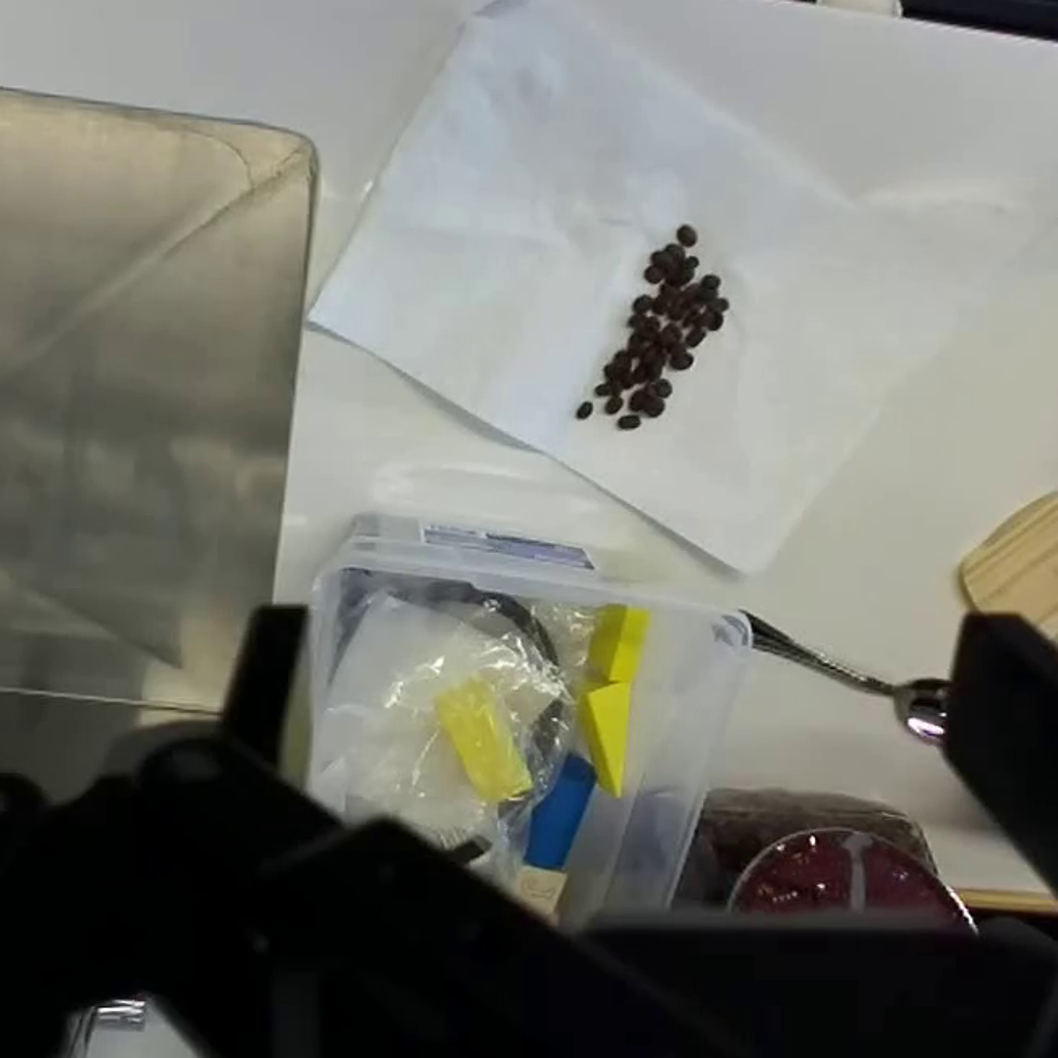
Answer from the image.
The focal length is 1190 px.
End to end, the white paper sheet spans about 277 mm.
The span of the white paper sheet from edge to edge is 181 mm.
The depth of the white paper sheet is 565 mm.
